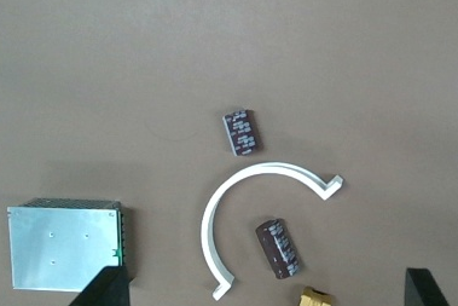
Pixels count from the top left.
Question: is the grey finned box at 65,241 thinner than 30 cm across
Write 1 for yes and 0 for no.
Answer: 1

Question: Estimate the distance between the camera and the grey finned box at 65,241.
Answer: ~52.9 cm

